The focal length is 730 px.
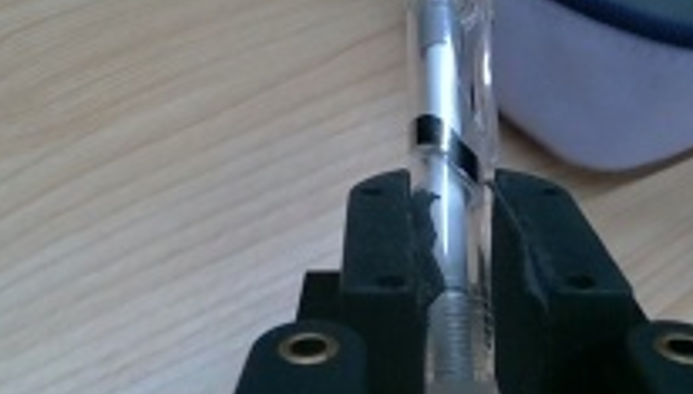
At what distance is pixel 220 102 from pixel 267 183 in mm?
32

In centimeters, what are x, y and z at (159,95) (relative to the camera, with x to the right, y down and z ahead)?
(-5.2, -2.8, 20.8)

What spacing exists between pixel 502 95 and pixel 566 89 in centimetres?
2.1

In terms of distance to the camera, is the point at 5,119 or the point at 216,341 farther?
the point at 5,119

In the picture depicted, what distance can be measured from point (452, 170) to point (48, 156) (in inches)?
5.08

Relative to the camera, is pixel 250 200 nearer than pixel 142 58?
Yes

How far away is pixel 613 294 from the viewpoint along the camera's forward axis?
0.245 ft

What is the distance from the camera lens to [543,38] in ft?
0.535

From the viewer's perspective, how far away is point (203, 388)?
15.7 centimetres

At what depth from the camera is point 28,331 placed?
16.6cm

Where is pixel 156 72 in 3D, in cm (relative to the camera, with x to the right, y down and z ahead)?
(-5.5, -3.6, 21.4)

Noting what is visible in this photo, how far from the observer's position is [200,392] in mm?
157

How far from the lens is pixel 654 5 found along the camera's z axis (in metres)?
0.221

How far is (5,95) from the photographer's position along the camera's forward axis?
20.9 cm

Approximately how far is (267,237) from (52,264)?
5.1cm

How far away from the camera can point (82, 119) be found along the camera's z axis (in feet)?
0.667

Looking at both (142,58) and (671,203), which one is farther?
(142,58)

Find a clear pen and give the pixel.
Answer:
[449, 109]
